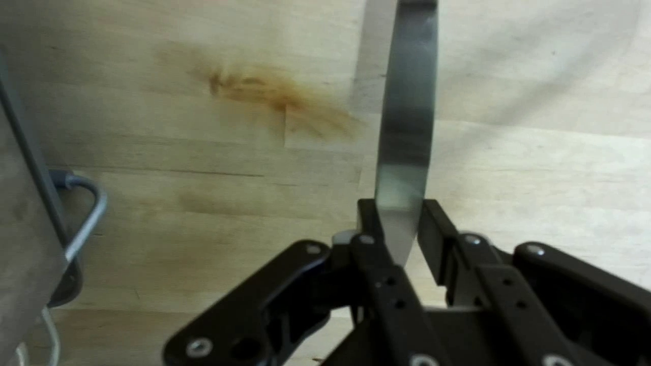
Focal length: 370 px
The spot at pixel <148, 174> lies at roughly 19.3cm from the camera.
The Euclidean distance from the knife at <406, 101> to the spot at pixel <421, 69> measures 1.2cm.
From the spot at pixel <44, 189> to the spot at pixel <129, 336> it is 16.8cm.
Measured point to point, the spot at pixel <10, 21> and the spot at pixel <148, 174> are 8.2cm apart.
